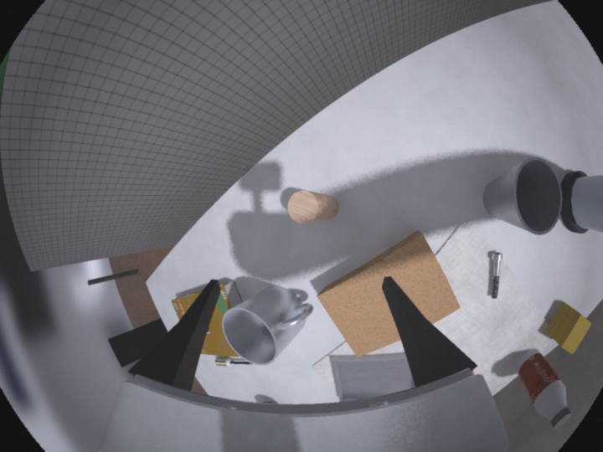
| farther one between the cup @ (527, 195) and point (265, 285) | point (265, 285) |
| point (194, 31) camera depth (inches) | 6 |
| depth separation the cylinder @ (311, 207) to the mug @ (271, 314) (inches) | 2 |
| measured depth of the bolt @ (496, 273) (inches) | 7 |
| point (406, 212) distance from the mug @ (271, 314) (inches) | 8 |
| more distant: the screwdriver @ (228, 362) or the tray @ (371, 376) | screwdriver |
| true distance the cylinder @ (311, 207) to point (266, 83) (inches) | 10 |
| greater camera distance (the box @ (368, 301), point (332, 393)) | point (332, 393) |
